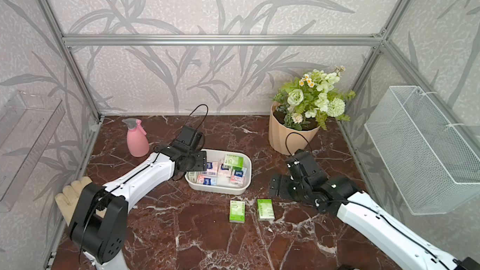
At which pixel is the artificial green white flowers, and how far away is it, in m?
(302, 98), 0.897 m
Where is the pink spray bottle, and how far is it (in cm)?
(138, 145), 104.7 cm
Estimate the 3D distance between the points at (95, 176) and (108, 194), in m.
0.590
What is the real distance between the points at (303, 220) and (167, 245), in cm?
47.9
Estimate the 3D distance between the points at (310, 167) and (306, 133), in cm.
36.4
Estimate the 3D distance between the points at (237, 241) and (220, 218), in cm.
9.8
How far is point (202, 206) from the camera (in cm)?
94.2
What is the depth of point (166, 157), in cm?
63.1
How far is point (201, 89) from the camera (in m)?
1.163
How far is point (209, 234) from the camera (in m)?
0.878
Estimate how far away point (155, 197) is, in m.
0.958
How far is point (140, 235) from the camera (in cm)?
86.8
